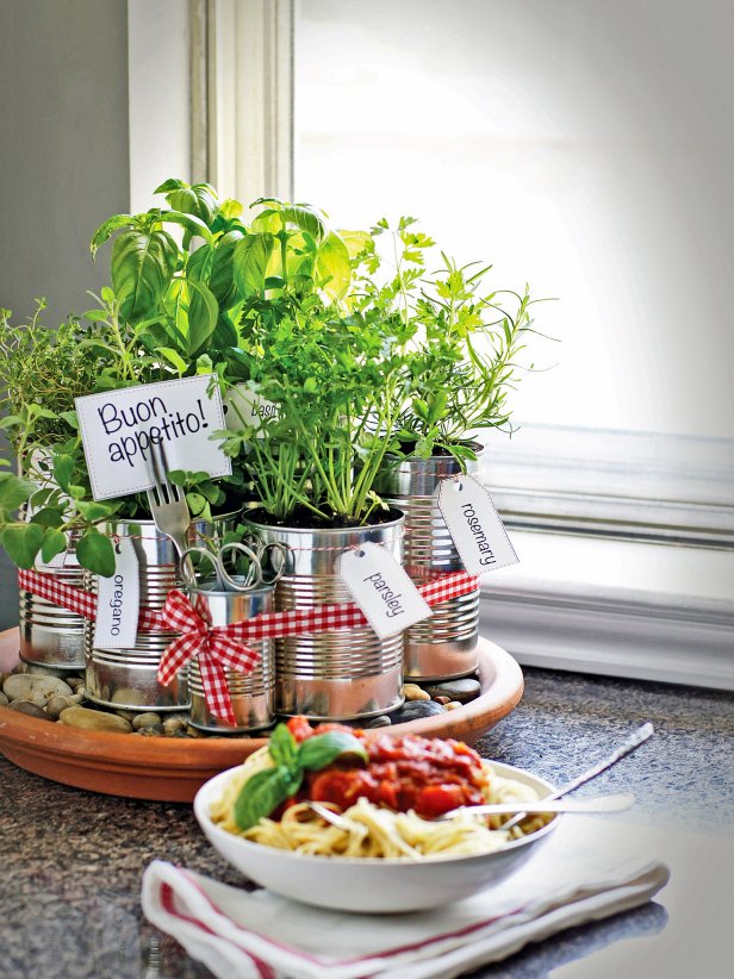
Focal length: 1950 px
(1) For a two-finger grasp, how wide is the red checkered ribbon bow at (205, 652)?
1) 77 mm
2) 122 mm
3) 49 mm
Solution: 3
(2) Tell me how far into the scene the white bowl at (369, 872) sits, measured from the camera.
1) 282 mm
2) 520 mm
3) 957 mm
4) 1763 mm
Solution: 3
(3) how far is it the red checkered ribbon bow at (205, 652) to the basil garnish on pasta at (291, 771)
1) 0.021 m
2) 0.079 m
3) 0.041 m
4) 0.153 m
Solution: 4
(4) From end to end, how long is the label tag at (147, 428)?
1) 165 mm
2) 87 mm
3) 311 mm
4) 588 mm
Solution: 2
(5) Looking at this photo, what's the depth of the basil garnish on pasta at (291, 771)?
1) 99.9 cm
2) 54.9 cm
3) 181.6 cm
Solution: 1
